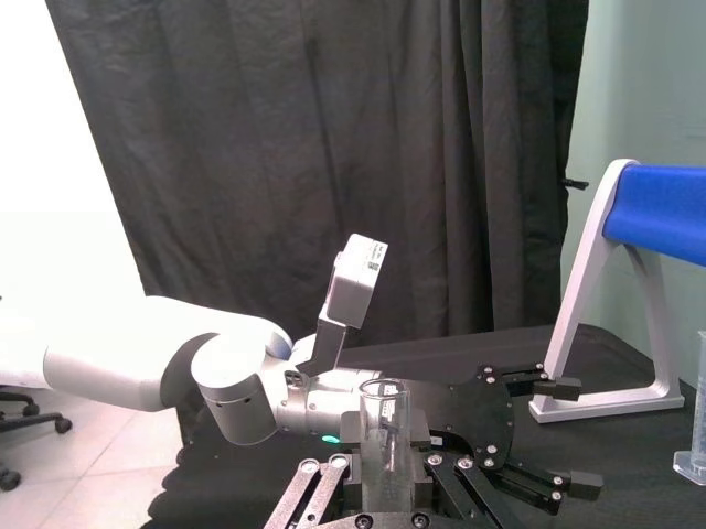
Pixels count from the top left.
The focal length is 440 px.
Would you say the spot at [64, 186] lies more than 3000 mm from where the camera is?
nope

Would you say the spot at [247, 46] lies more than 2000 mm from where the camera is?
nope

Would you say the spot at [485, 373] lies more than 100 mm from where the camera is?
yep

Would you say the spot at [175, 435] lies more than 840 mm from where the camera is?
yep

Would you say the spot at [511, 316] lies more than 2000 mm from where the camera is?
nope

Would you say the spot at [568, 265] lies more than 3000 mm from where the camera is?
nope

